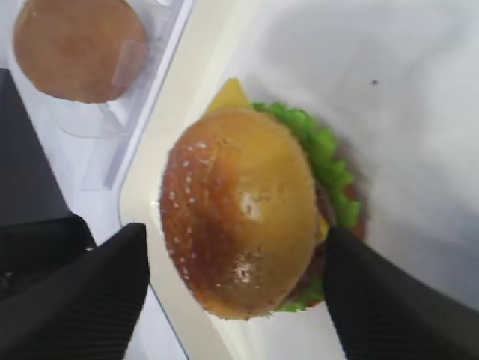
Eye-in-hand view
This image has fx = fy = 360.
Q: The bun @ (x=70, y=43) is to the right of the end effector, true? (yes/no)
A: No
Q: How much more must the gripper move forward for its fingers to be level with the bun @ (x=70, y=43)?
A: 184 mm
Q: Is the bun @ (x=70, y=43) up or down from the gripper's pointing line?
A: Up
